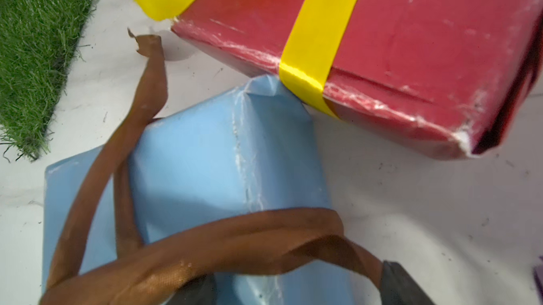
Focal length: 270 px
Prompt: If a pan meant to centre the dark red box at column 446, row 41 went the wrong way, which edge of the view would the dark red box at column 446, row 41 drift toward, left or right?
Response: right

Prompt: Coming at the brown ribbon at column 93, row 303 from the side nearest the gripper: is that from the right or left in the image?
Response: right

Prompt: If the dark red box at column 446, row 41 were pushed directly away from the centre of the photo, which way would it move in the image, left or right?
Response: right

